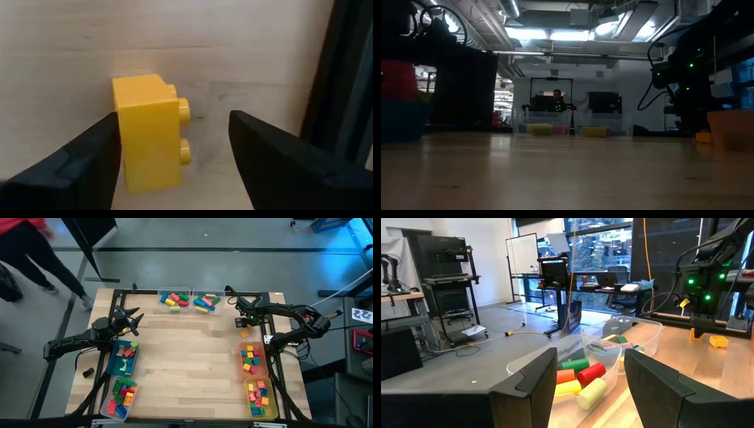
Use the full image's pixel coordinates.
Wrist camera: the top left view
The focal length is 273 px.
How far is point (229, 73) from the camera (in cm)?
12.3
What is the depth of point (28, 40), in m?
0.104
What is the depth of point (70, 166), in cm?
6.3
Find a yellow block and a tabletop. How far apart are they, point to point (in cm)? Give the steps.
Yellow block: pixel (149, 131), depth ≈ 9.2 cm
Tabletop: pixel (8, 23), depth ≈ 10.1 cm
Difference in the image plane ≈ 6.5 cm
Depth difference = 10.1 - 9.2 = 0.9 cm
Straight-line distance = sqrt(difference in the image plane^2 + depth difference^2) = sqrt(6.5^2 + 0.9^2) = 6.6 cm
